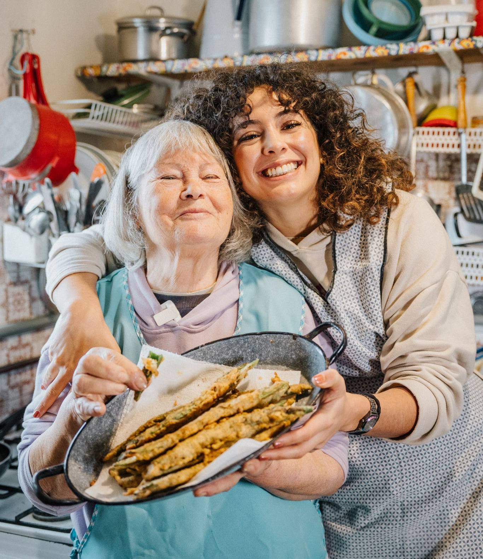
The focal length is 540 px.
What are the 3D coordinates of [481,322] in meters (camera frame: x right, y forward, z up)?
(0.89, 1.99, -0.16)

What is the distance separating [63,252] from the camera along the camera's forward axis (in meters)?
1.23

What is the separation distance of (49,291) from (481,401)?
1.00m

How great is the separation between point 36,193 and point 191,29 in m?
0.94

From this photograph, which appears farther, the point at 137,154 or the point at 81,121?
the point at 81,121

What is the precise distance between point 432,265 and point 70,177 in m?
1.30

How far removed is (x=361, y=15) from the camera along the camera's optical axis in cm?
191

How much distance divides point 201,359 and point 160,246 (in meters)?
0.32

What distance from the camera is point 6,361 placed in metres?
1.89

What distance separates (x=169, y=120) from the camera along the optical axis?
1.26m

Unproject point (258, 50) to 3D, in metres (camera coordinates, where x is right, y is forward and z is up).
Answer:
(0.06, 1.94, 0.83)

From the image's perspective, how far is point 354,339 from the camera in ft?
3.72

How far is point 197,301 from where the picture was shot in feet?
3.78

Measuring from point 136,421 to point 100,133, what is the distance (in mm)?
1629

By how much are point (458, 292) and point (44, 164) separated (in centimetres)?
132

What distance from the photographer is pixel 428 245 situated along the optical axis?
1083mm

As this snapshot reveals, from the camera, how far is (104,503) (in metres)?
0.66

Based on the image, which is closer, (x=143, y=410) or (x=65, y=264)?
(x=143, y=410)

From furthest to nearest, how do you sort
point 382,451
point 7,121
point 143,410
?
point 7,121, point 382,451, point 143,410

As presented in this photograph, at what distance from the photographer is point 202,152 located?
1.14 m

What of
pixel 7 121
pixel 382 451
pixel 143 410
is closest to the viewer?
pixel 143 410

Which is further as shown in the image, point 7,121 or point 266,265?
point 7,121

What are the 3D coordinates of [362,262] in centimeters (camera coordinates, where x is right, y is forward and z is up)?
(26, 113, 4)
